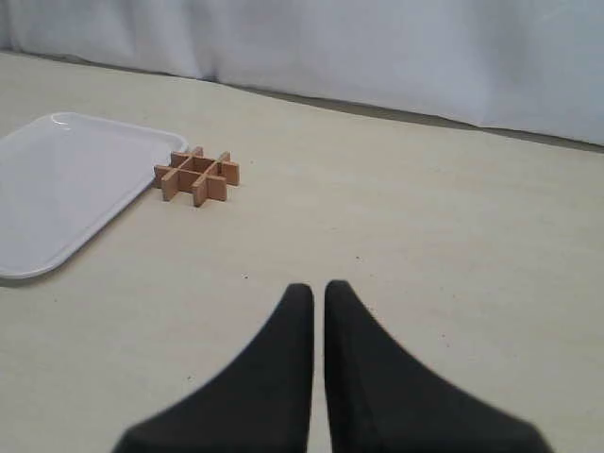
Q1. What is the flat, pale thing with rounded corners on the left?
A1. A white tray

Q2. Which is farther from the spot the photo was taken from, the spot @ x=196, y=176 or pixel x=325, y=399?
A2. spot @ x=196, y=176

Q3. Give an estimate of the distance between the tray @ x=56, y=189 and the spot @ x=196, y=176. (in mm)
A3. 140

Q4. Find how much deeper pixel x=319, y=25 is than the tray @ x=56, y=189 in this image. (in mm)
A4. 168

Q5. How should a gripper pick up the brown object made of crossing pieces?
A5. Close the jaws gently on one of its upright slats and lift it straight up.

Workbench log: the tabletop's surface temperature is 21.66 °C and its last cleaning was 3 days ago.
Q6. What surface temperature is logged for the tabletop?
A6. 21.66 °C

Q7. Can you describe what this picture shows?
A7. A white tray and a small brown lattice of crossing pieces sit on a light wood-look surface, with a dark two-fingered gripper at the bottom and a pale backdrop behind.

